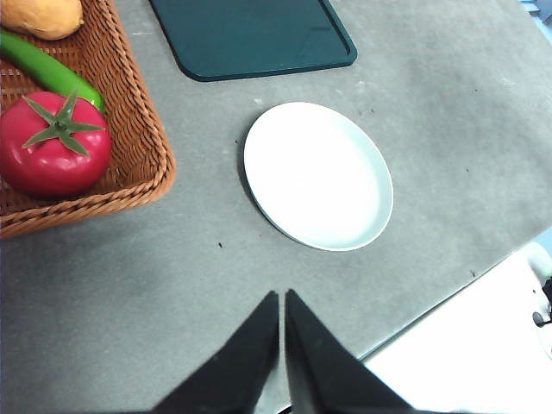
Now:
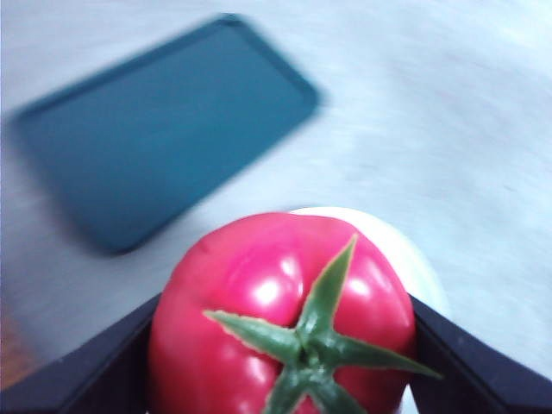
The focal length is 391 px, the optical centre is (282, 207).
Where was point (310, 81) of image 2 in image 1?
[353, 44]
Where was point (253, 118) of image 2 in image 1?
[306, 47]
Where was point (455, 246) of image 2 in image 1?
[415, 182]
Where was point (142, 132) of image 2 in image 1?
[231, 21]
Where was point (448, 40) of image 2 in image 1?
[458, 65]
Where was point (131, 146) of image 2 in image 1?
[222, 25]
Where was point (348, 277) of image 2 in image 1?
moved
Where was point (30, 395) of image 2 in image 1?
on the gripper
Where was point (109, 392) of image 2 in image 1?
on the gripper
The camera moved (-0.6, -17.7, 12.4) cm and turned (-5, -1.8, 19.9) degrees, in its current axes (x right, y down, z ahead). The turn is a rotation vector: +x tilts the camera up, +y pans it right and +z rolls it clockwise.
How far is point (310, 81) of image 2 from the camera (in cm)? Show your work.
Same point in image 1: (353, 44)
Lens distortion: small
With the camera's turn undone = (353, 44) rotated by (5, 1.8, -19.9) degrees = (300, -15)
Disparity in y = -15 - 81 = -96 px
Pixels from centre = -15 - 207 = -222 px
Depth = (focal length · move down - pixels from centre · move ahead) / disparity = (391 · (-17.7) - (-222) · 12.4) / (-96) = (-6920.7 - (-2752.8)) / (-96) = -4167.9 / (-96) = 43.4 cm
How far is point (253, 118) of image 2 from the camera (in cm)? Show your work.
Same point in image 1: (306, 47)
Lens distortion: small
With the camera's turn undone = (306, 47) rotated by (5, 1.8, -19.9) degrees = (255, 6)
Disparity in y = 6 - 118 = -112 px
Pixels from centre = 6 - 207 = -201 px
Depth = (focal length · move down - pixels from centre · move ahead) / disparity = (391 · (-17.7) - (-201) · 12.4) / (-112) = (-6920.7 - (-2492.4)) / (-112) = -4428.3 / (-112) = 39.5 cm
